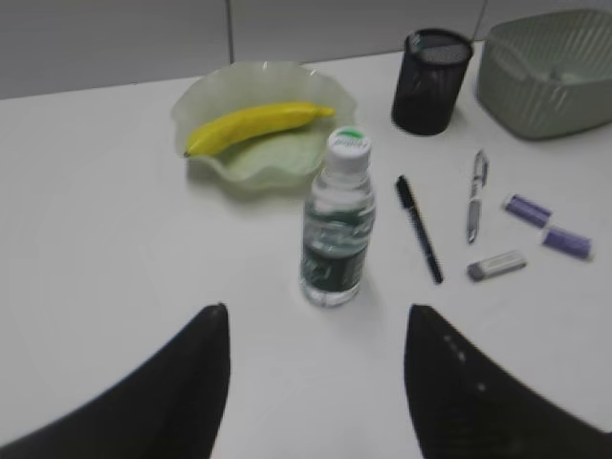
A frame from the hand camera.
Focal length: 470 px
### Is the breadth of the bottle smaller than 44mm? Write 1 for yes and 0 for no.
0

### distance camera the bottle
~360mm

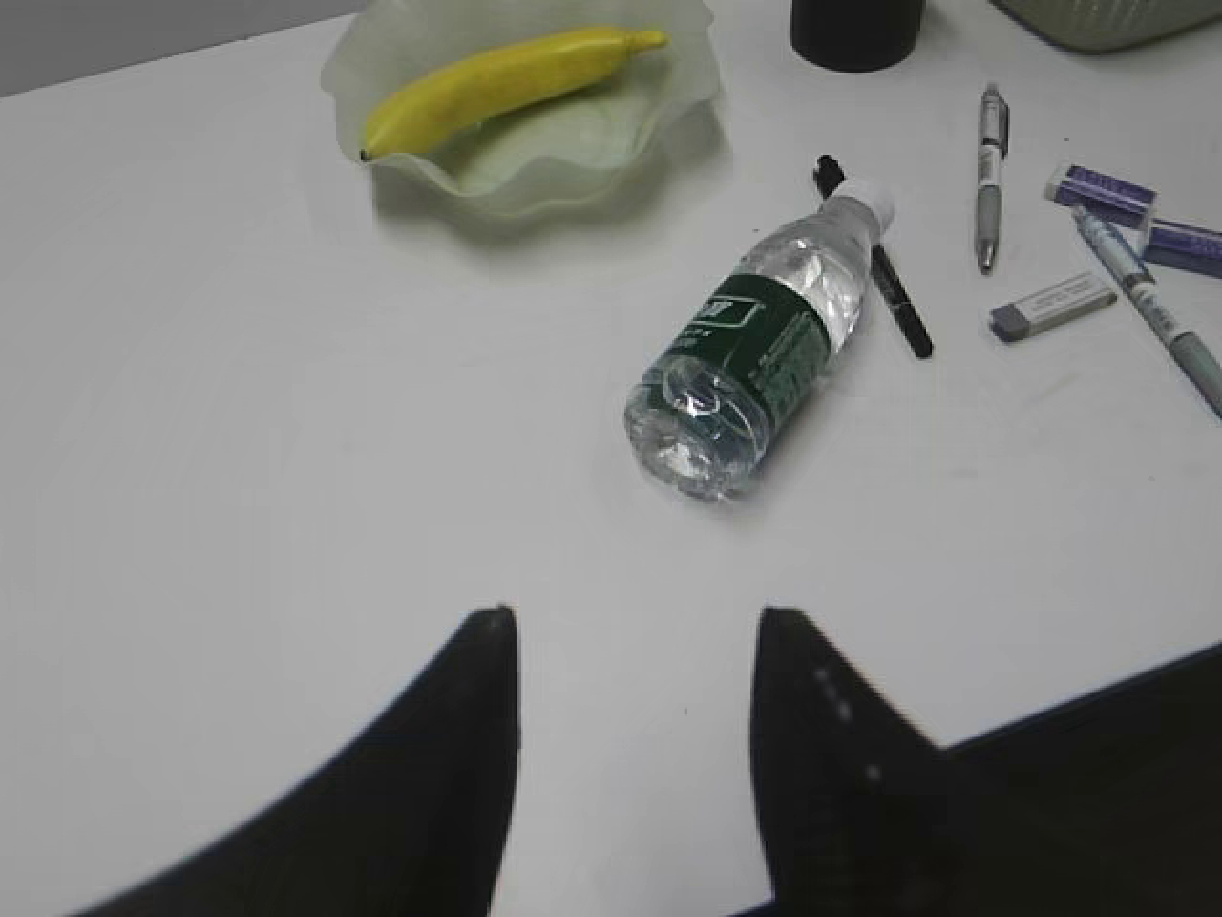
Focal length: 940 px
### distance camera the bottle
~362mm

